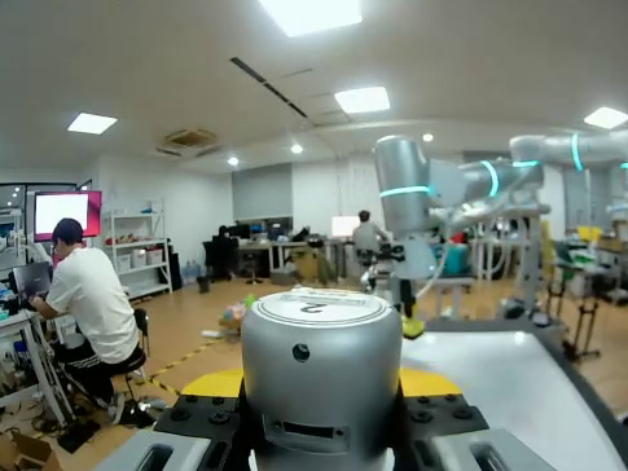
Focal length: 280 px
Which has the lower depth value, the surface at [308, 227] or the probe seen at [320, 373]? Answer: the probe seen at [320, 373]
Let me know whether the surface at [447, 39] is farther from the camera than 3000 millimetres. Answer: no
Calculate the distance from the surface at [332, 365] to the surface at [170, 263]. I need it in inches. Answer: 210.5 inches
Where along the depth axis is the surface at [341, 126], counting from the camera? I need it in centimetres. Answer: 392.3 centimetres
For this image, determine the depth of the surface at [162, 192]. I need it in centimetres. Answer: 464.3 centimetres
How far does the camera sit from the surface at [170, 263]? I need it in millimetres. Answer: 4651 millimetres
